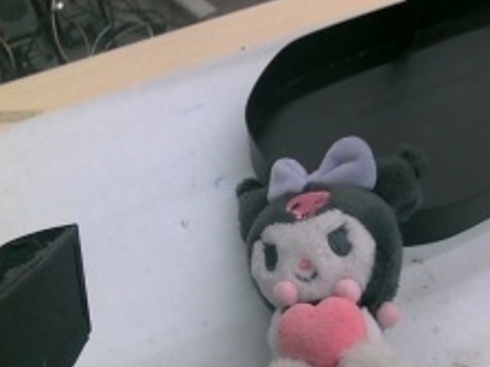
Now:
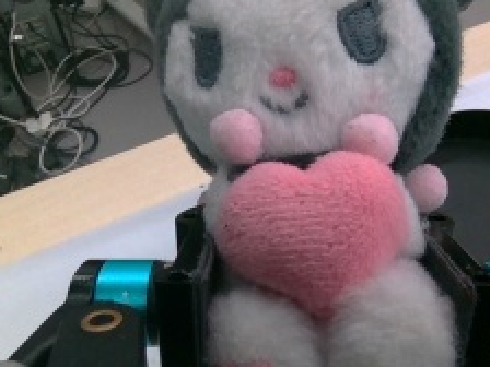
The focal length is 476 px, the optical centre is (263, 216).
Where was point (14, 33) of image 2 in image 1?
[55, 2]
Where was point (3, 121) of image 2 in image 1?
hidden
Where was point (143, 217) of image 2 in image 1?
[183, 74]
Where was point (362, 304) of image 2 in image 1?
moved
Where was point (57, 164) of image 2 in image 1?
hidden
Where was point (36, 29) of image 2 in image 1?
[76, 2]
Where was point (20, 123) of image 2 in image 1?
hidden
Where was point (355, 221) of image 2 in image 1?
moved
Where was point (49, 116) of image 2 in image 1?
hidden
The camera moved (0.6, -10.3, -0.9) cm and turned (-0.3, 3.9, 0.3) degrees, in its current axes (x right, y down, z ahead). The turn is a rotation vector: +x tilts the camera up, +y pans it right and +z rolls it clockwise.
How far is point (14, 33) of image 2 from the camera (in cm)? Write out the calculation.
In image 1: (55, 2)
Lens distortion: small
Without the rotation = (55, 2) rotated by (0.3, -3.9, -0.3) degrees = (13, -7)
Parallax in y = -7 - 33 = -40 px
Pixels from centre = -7 - 216 = -223 px
Depth = (focal length * move down - pixels from centre * move ahead) / parallax = (476 * (-10.3) - (-223) * (-0.9)) / (-40) = (-4902.8 - 200.7) / (-40) = -5103.5 / (-40) = 127.6 cm
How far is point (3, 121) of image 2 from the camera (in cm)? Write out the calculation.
In image 1: hidden, so can't triangulate
Depth ≈ 127.0 cm
